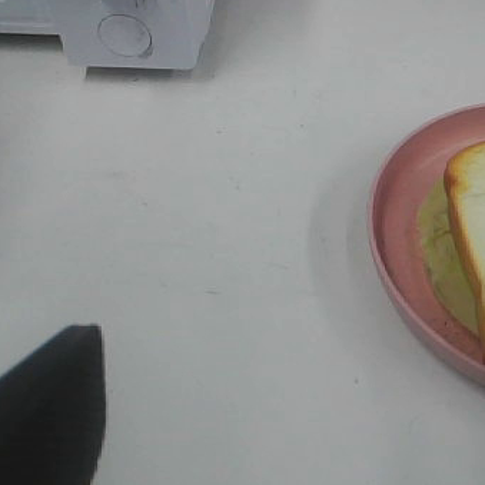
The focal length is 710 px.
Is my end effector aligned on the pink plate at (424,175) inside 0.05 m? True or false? false
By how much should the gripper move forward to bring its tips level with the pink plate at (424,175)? 0.328 m
